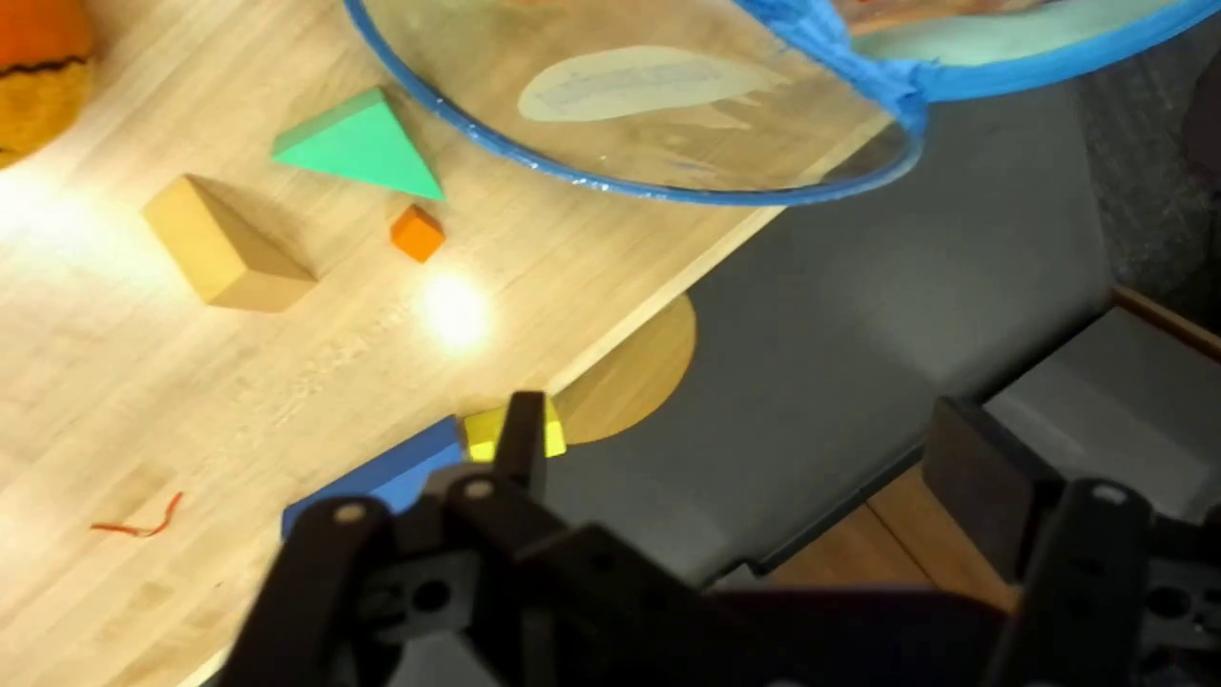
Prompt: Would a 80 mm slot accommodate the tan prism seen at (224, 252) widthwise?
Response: Yep.

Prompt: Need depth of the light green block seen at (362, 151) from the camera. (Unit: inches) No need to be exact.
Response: 16 in.

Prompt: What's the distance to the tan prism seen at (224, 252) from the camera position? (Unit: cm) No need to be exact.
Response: 41 cm.

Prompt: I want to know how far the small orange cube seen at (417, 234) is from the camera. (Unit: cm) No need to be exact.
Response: 47 cm.

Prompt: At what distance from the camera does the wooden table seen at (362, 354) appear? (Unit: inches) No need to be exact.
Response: 21 in.

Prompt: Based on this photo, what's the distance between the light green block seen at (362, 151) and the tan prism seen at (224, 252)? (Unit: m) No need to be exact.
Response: 0.10 m.

